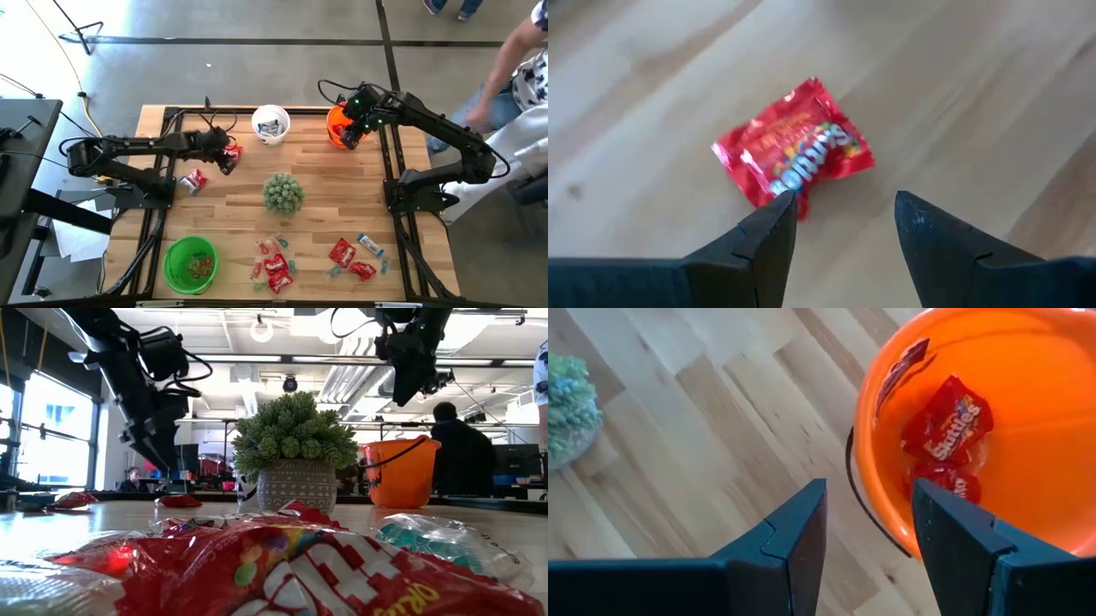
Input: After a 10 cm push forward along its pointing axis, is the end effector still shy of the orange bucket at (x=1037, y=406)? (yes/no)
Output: Yes.
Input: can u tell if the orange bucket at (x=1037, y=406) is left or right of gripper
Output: I'm going with right.
